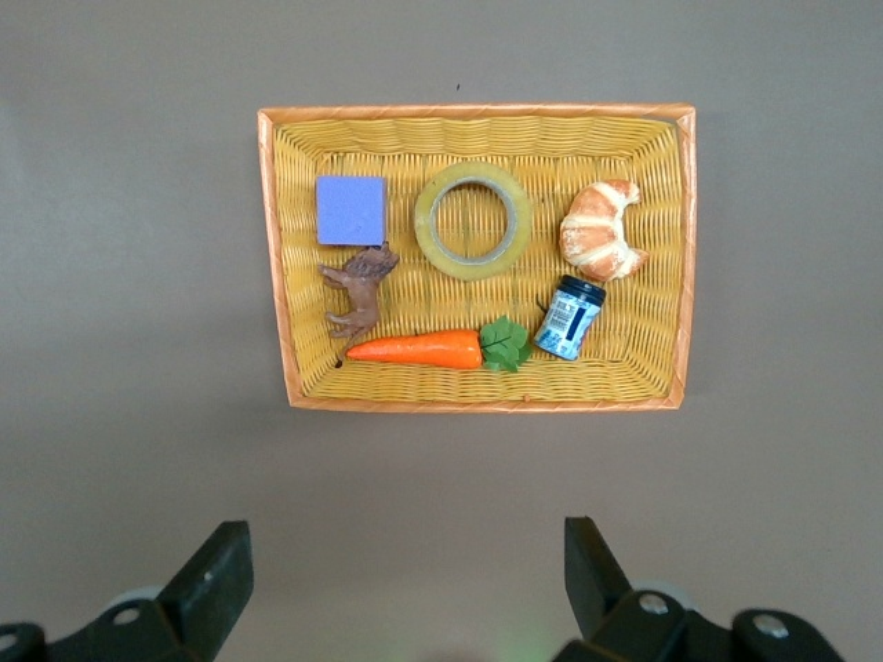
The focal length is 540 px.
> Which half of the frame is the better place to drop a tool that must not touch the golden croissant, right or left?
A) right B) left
B) left
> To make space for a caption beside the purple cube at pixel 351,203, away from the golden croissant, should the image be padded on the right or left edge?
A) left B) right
A) left
